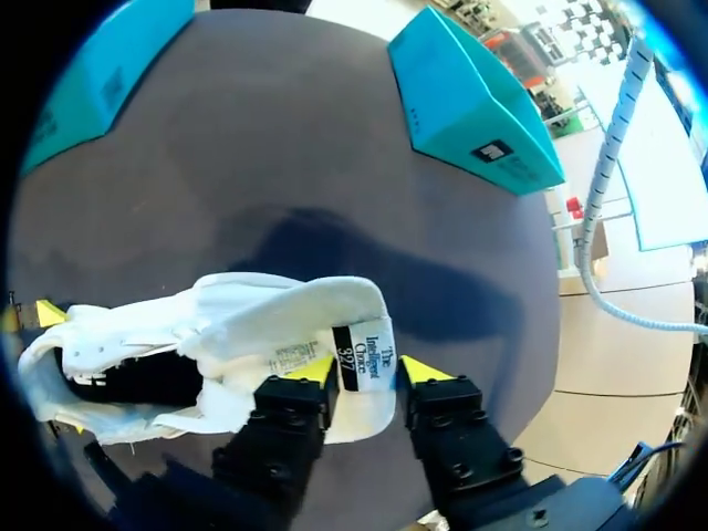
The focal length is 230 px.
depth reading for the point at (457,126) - 0.234 m
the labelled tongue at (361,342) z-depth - 0.119 m
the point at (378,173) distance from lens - 0.257 m
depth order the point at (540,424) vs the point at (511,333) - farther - the point at (540,424)
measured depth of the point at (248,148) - 0.183 m
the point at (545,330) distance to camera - 0.508 m
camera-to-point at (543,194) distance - 0.622 m
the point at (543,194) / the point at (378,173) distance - 0.725 m
